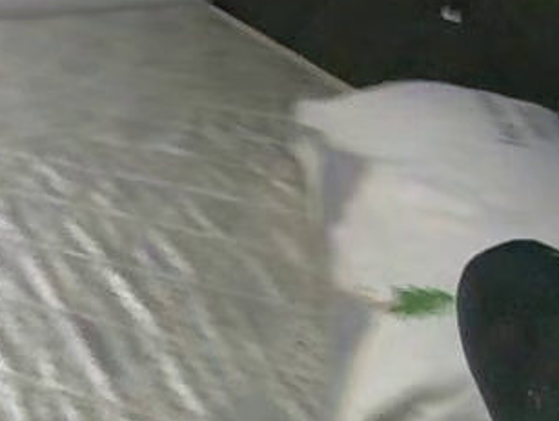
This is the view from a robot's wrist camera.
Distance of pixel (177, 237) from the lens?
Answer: 31.3 in
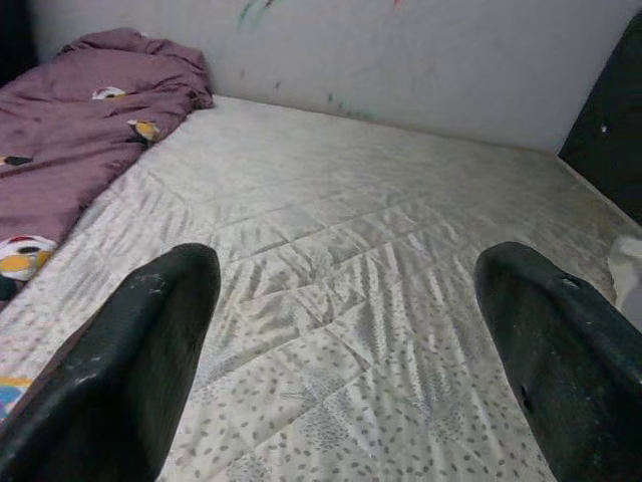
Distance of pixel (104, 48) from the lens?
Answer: 46.3 in
